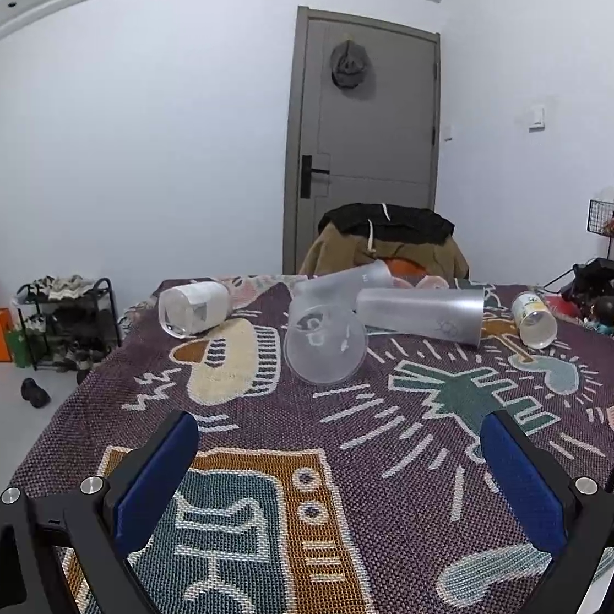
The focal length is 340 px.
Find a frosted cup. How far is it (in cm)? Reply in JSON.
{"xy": [449, 314], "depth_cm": 44.3}
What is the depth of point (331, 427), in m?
0.290
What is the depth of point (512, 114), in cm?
114.5
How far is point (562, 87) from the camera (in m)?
0.838
